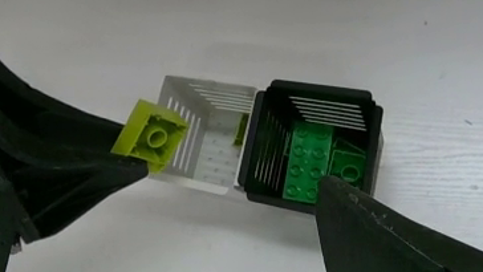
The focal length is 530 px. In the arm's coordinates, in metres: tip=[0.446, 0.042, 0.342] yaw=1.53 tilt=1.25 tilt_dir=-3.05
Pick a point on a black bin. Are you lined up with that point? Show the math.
Black bin: at (296, 114)
Spot straight below the gripper: (325, 269)
Error right in the picture ~ -0.003 m
Error up in the picture ~ 0.114 m
Picture right, in the arm's axes = (cos(yaw), sin(yaw)) = (cos(1.53), sin(1.53)) = (0.041, 0.999)
Picture up, in the arm's axes = (-sin(yaw), cos(yaw)) = (-0.999, 0.041)
Move = error right * picture right + error up * picture up = -0.003 * (0.041, 0.999) + 0.114 * (-0.999, 0.041) = (-0.114, 0.002) m
Goal = tip + move = (0.446, 0.042) + (-0.114, 0.002) = (0.332, 0.044) m
Distance to move = sqrt((-0.114)**2 + 0.002**2) = 0.114 m
Lined up (within 0.02 m)? 0.114 >= 0.02, so no
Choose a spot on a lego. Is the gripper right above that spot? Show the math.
Lego: at (151, 134)
Spot straight below the gripper: (325, 269)
Error right in the picture ~ -0.073 m
Error up in the picture ~ 0.072 m
Picture right, in the arm's axes = (cos(yaw), sin(yaw)) = (cos(1.53), sin(1.53)) = (0.041, 0.999)
Picture up, in the arm's axes = (-sin(yaw), cos(yaw)) = (-0.999, 0.041)
Move = error right * picture right + error up * picture up = -0.073 * (0.041, 0.999) + 0.072 * (-0.999, 0.041) = (-0.075, -0.070) m
Goal = tip + move = (0.446, 0.042) + (-0.075, -0.070) = (0.371, -0.028) m
Distance to move = sqrt((-0.075)**2 + (-0.070)**2) = 0.103 m
Lined up (within 0.02 m)? 0.103 >= 0.02, so no
